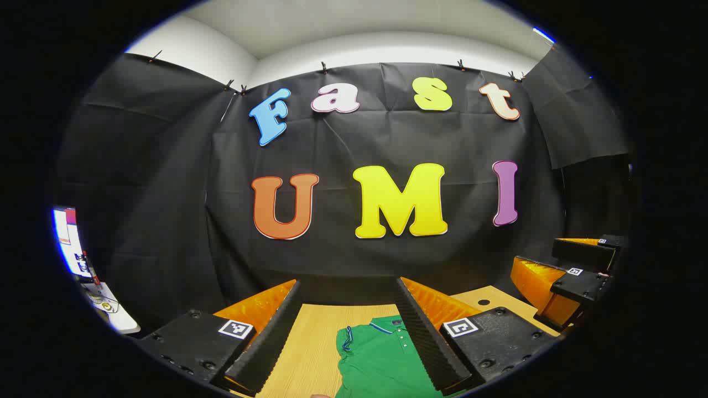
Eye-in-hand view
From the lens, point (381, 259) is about 0.60 m away.
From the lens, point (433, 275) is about 0.57 m away.
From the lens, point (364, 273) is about 0.61 m away.
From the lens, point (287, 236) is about 0.64 m away.
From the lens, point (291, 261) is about 0.62 m away.
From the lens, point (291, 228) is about 0.64 m away.
